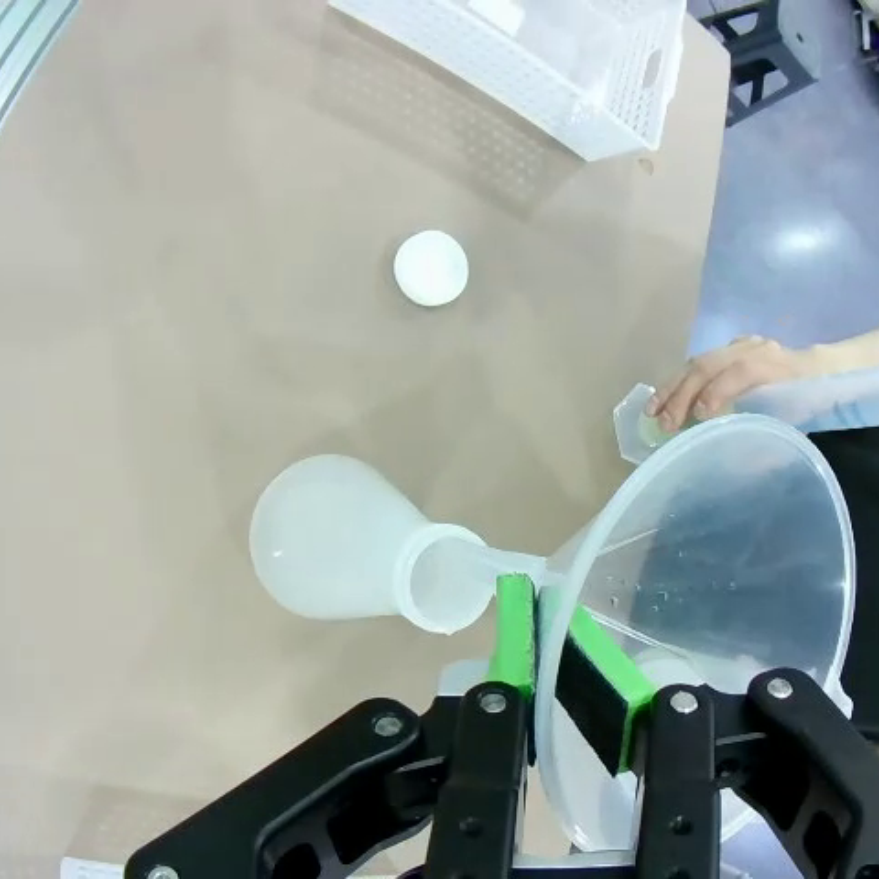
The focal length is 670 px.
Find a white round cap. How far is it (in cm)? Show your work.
Position in the image: (431, 266)
Edge pixels: (405, 243), (458, 296)
Size in the image = √((458 - 405)² + (296 - 243)²) = 75 px
Physical size ≈ 5.4 cm
Distance from the camera = focal length · physical size / size in the image = 670 · 5.4 / 75 = 48.2 cm
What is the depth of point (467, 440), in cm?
48.2
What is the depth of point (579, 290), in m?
0.545
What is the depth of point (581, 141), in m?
0.522
